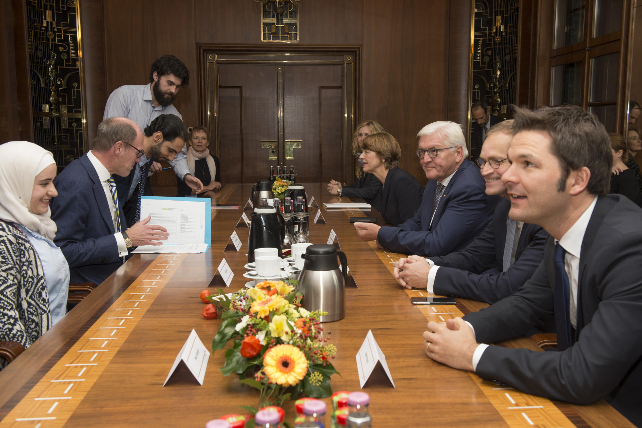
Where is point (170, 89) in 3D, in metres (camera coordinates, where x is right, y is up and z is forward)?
(-1.35, 1.12, 4.76)

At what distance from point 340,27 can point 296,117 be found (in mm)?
1381

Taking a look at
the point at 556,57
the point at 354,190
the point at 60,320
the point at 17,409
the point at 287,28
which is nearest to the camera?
the point at 17,409

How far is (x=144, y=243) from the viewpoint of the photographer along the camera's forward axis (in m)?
2.60

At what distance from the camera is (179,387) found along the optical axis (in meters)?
1.17

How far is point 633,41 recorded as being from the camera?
4660 mm

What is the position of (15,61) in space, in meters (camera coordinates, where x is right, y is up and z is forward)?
(-3.42, 1.71, 5.94)

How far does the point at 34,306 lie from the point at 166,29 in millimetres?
5993

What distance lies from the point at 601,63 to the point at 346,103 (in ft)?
11.1

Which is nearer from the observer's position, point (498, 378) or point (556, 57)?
point (498, 378)

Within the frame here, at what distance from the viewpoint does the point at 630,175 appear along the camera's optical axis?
4.41 meters

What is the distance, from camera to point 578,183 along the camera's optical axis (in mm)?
1342

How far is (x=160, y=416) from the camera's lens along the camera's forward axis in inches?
41.3

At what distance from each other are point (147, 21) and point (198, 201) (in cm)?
530

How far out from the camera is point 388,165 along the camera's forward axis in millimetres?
4289

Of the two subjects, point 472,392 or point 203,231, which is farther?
point 203,231

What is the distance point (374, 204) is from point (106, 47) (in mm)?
4475

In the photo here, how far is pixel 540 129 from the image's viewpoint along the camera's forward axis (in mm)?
1369

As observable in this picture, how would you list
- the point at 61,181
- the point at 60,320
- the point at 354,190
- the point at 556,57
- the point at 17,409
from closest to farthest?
the point at 17,409
the point at 60,320
the point at 61,181
the point at 354,190
the point at 556,57

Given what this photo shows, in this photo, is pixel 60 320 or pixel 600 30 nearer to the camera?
pixel 60 320

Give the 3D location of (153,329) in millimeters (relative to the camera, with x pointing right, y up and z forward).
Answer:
(-482, -334, 1530)

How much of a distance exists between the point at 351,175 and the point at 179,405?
6.71 meters

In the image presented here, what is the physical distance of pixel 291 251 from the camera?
83.0 inches
